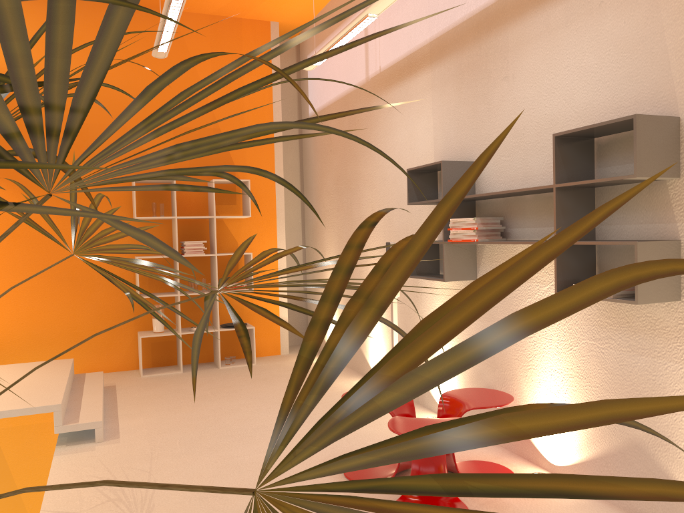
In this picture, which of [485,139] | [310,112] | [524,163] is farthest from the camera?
[310,112]

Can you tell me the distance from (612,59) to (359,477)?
255 cm

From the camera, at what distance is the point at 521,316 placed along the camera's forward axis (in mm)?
629

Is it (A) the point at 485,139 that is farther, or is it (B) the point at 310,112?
(B) the point at 310,112

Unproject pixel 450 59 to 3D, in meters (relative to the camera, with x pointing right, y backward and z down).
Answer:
(0.76, -4.15, -1.38)

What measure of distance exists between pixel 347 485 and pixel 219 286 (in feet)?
2.93

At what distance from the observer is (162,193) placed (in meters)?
6.39

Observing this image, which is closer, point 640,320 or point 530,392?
point 640,320

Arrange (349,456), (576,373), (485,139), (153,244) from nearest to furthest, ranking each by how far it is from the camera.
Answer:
1. (349,456)
2. (153,244)
3. (576,373)
4. (485,139)

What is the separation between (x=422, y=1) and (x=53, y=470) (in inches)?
161

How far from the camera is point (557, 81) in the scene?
10.5 feet

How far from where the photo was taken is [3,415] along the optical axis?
12.6ft

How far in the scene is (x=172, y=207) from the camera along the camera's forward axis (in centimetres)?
634

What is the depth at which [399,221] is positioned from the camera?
497 cm

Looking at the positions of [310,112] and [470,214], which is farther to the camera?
[310,112]

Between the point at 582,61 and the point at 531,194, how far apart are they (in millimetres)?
765

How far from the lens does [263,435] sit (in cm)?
413

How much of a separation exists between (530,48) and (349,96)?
271cm

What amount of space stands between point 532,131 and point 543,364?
1333 mm

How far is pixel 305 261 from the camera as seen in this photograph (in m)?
7.54

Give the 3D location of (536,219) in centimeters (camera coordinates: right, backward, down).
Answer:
(112, -339, -21)

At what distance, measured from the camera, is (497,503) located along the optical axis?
3.00 metres

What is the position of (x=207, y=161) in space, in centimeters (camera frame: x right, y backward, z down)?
(-149, -656, -105)
